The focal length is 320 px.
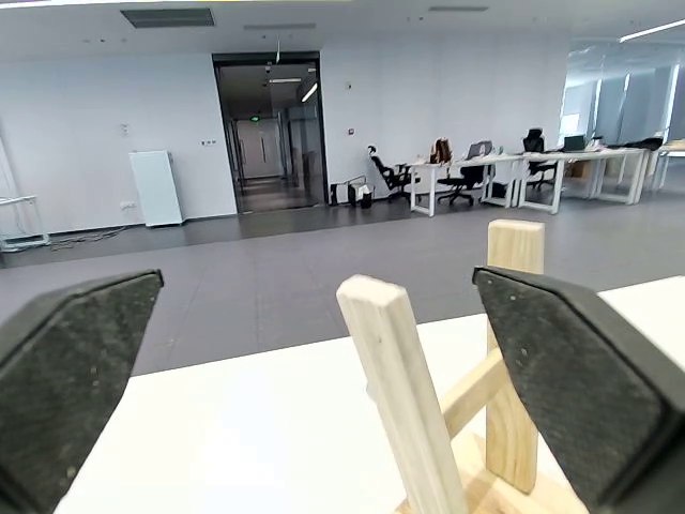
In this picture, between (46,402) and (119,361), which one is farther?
(119,361)

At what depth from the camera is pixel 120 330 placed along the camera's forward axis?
80 millimetres

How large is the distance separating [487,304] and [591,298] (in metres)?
0.028

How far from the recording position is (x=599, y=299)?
0.214ft

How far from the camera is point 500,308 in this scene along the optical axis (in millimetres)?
86

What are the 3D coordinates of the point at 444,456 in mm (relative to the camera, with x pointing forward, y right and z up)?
(152, 49, -88)

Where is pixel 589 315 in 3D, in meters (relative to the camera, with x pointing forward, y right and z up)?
(0.060, 0.046, -0.009)

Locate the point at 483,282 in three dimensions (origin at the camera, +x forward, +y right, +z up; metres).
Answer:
(0.093, 0.041, -0.004)

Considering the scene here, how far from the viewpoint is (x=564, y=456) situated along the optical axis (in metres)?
0.065

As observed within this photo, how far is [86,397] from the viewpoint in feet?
0.222

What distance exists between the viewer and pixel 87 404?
68 mm

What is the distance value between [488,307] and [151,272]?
9.7cm

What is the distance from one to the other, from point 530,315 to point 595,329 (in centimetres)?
1.7

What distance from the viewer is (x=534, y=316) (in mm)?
73

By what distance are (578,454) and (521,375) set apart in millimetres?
21

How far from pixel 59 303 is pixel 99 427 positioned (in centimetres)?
3.0

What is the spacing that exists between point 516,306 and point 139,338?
9.8 cm

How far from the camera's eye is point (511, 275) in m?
0.082

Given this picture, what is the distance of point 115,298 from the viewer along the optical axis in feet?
0.258
